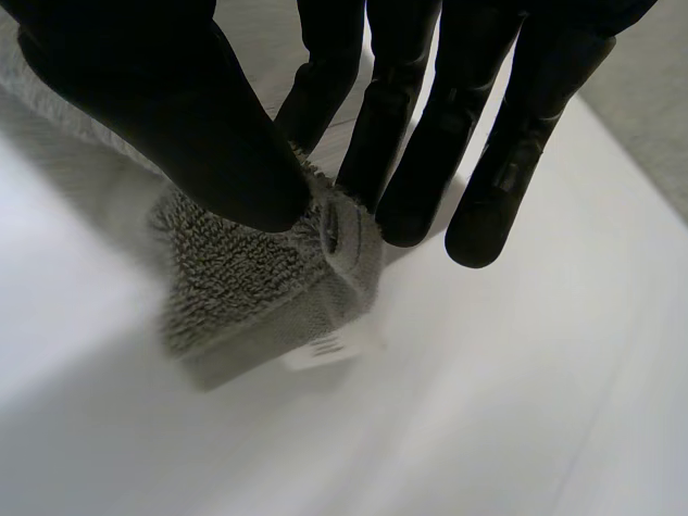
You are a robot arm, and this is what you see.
The surface at x=323, y=489: more than 30 centimeters from the lens or not? Return a boolean.

false

depth from camera for the surface at x=412, y=314
No need to be exact.

Depth: 27 centimeters.

Please tell me the depth of the surface at x=530, y=293 as seen from the camera. No need to be exact.

Roughly 33 centimeters from the viewpoint.

Estimate the distance that separates the surface at x=412, y=314 and the surface at x=437, y=289. No need to be exact.

~3 centimeters

am i right that the surface at x=437, y=289 is further from camera than the surface at x=102, y=441
Return a boolean.

true

